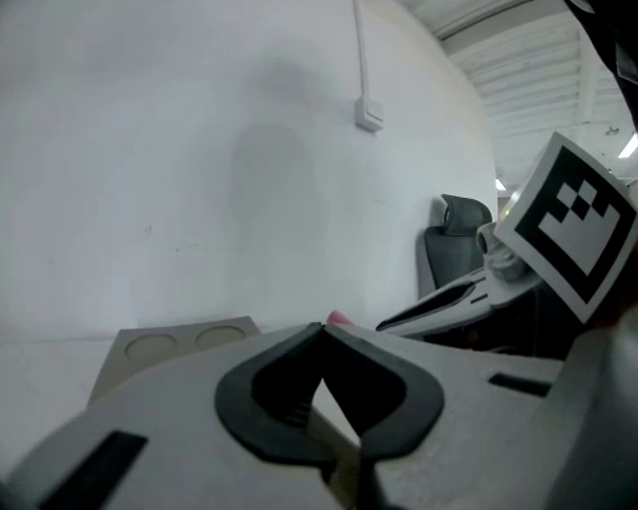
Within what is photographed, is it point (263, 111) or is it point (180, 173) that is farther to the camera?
point (263, 111)

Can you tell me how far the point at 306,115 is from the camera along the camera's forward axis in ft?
1.24

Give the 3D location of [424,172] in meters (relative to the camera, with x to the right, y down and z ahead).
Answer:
(0.417, -0.320, 0.636)

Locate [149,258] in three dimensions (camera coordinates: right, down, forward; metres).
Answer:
(-0.300, 0.011, 0.269)

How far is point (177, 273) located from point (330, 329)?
13.00 inches

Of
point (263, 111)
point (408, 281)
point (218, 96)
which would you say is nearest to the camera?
point (218, 96)

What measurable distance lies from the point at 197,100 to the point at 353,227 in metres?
0.47

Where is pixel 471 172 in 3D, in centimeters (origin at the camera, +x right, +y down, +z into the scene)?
(90.8, -47.3, 86.3)

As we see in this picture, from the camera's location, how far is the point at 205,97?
0.26 metres

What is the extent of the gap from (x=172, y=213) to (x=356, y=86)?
59.4 cm

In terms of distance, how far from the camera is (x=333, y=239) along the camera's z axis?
470mm

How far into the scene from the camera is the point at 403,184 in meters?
0.58

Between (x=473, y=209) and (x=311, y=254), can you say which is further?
(x=473, y=209)

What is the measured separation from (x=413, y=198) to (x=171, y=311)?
762 mm

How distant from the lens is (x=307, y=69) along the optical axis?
1.144 feet

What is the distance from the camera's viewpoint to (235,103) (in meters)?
0.29

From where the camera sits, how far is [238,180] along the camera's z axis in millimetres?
332

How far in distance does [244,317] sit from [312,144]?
0.41m

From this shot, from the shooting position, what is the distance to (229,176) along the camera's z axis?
32.1 cm

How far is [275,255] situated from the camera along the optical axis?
39.7 cm

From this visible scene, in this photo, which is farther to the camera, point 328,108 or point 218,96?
point 328,108

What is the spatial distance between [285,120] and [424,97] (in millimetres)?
732

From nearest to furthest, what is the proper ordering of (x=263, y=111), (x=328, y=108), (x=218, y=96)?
(x=218, y=96) → (x=263, y=111) → (x=328, y=108)
